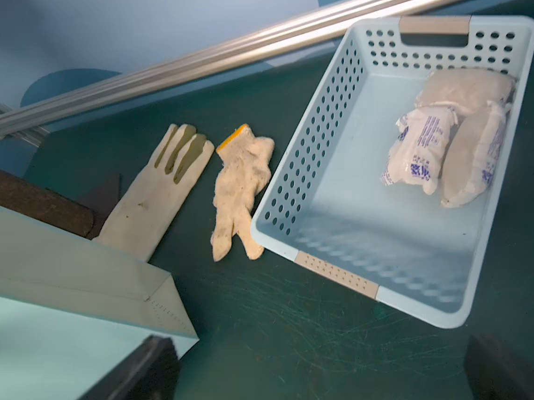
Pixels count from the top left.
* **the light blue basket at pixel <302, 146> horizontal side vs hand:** Left
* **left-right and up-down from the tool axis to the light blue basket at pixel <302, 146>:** 17 mm left; 52 mm down
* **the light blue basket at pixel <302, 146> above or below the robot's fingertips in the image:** Above
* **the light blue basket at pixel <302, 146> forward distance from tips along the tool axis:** 295 mm
